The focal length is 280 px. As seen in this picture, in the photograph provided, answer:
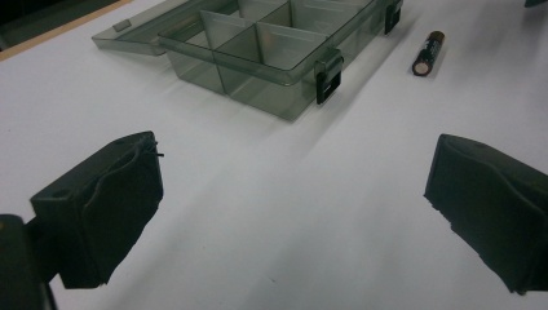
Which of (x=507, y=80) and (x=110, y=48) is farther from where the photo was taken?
(x=110, y=48)

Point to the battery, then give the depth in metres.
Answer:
(428, 53), 0.211 metres

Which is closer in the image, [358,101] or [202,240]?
[202,240]

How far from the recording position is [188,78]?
0.785 feet

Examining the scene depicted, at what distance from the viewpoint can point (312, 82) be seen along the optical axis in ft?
0.610

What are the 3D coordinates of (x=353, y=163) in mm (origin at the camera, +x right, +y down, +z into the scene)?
(47, 5, 166)

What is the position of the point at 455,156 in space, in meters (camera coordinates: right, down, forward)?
(0.049, 0.000, 0.076)

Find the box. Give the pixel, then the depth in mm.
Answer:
(259, 44), 224 mm

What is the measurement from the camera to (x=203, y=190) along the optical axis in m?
0.165

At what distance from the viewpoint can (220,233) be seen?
14.5 centimetres

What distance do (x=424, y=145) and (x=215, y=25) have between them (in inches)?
7.57

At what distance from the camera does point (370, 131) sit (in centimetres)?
18.3

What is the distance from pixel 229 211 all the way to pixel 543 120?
0.199m

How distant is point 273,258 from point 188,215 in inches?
2.14

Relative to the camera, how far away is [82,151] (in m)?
0.200

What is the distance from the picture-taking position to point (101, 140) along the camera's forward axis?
0.677ft

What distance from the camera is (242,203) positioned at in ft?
0.512

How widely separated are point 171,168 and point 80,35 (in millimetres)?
286
